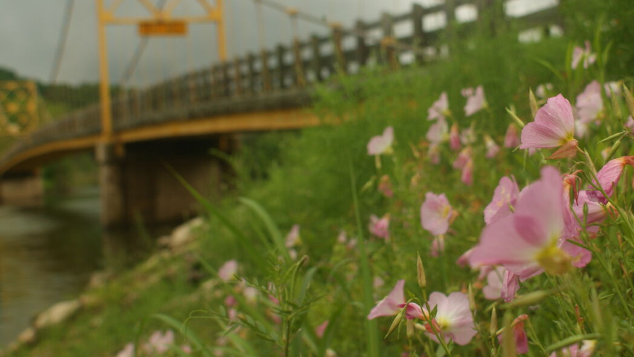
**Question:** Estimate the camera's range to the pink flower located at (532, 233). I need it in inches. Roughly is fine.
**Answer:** Roughly 12 inches.

